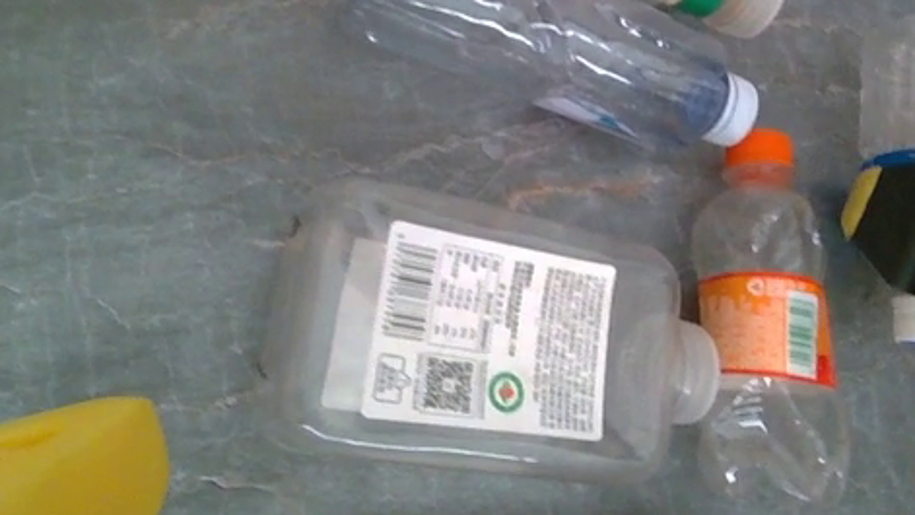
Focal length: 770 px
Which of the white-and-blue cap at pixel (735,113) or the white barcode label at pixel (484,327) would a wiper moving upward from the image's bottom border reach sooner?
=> The white barcode label
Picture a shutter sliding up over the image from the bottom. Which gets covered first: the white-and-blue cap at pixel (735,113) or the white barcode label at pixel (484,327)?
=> The white barcode label
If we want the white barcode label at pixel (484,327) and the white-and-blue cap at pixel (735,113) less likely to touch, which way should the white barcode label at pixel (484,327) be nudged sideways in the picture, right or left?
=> Left
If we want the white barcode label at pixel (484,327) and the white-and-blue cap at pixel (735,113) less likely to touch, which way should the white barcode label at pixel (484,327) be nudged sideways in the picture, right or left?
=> Left
